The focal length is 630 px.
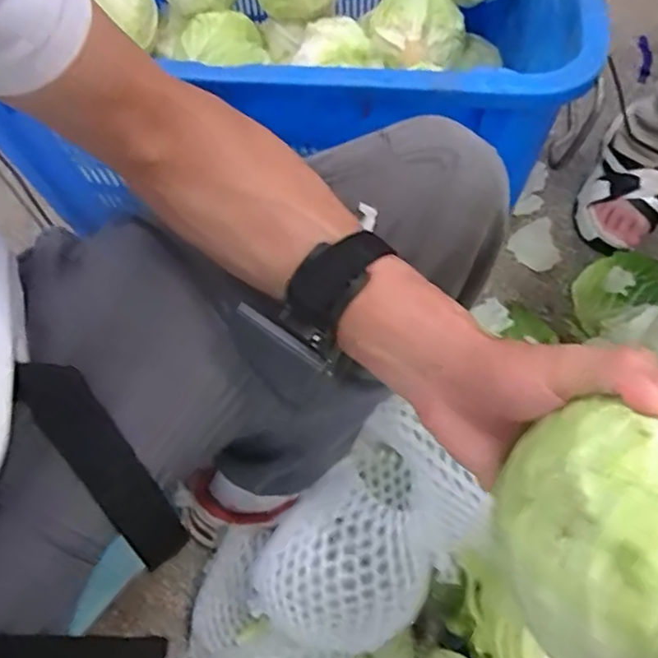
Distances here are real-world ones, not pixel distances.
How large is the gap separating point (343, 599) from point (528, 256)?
55.1cm

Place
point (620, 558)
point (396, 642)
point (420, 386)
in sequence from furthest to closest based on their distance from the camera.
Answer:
point (396, 642) > point (420, 386) > point (620, 558)

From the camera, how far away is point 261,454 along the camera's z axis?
58.1cm

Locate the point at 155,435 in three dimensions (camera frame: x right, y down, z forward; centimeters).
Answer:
(-11.4, 7.0, 42.2)

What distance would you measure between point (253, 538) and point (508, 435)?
41.9 centimetres

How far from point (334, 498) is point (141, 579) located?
0.302 metres

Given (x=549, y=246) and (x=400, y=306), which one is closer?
(x=400, y=306)

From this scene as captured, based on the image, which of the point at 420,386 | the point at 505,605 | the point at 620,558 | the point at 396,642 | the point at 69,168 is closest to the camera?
the point at 620,558

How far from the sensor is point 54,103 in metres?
0.342

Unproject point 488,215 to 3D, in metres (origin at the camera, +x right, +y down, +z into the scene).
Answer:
(0.102, -0.073, 0.401)

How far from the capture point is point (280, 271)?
359 mm

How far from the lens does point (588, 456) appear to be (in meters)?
0.245

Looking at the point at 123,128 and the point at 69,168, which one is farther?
the point at 69,168

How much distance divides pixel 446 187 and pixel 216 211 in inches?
5.43

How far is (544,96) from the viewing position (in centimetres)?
52.7

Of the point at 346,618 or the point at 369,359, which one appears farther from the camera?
the point at 346,618

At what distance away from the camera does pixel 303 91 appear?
0.579 m

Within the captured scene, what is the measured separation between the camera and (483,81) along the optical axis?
0.533 metres

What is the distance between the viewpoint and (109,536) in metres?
0.390

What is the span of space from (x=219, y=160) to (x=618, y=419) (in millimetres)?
244

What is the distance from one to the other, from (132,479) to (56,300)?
5.70 inches

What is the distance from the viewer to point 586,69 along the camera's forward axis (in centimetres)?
53.3

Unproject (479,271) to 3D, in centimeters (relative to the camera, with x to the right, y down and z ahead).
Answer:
(10.3, -4.0, 42.8)
